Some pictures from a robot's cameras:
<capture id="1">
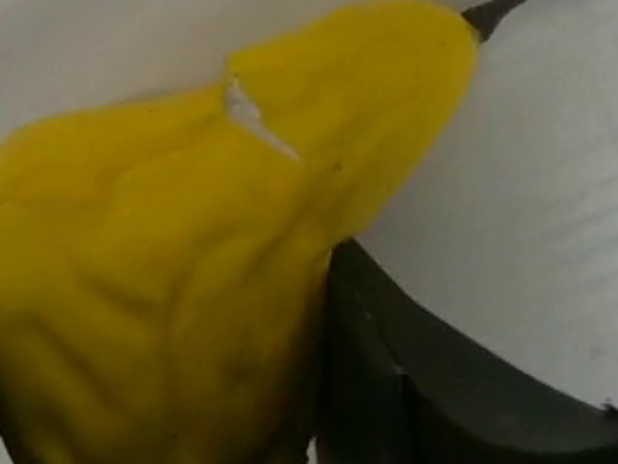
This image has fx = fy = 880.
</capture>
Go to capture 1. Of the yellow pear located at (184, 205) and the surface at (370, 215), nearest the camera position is the yellow pear located at (184, 205).
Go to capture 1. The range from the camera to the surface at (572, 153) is 5.8 inches.
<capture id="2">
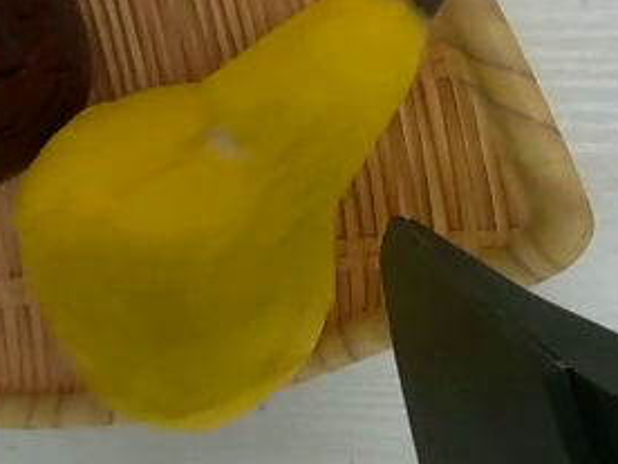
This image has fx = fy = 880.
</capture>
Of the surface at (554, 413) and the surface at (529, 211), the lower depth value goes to the surface at (554, 413).
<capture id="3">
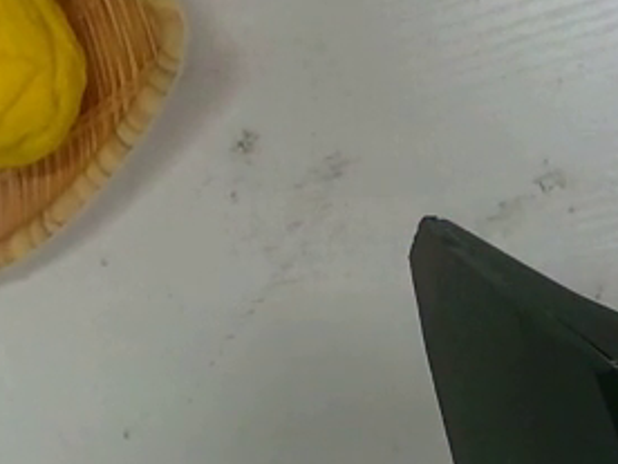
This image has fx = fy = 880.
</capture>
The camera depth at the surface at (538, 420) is 4.0 inches.
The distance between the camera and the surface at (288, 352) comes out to 12.0 inches.
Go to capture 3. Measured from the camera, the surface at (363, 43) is 11.2 inches away.
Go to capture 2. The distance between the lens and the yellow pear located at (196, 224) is 5.9 inches.
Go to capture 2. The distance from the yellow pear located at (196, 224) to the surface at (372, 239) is 2.3 inches.
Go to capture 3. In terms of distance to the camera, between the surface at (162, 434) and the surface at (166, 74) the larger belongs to the surface at (162, 434).
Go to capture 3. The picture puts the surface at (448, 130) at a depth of 11.0 inches.
